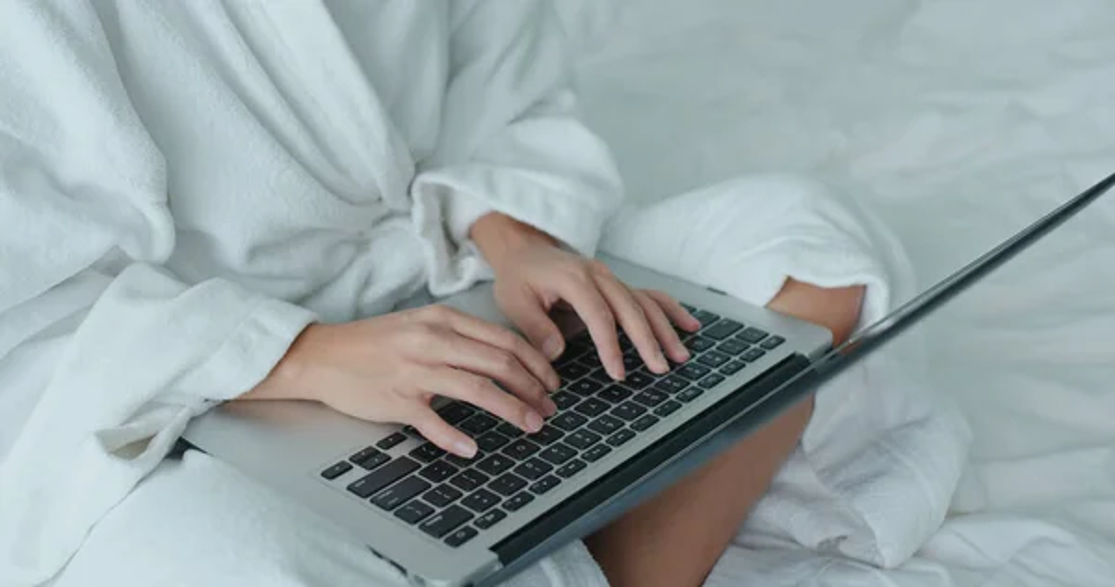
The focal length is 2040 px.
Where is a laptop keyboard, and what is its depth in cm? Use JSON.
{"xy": [547, 450], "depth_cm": 116.4}
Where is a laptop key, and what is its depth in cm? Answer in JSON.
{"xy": [381, 478], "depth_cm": 114.6}
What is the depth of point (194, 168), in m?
1.269
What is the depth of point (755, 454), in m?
1.333
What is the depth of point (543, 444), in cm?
117.0
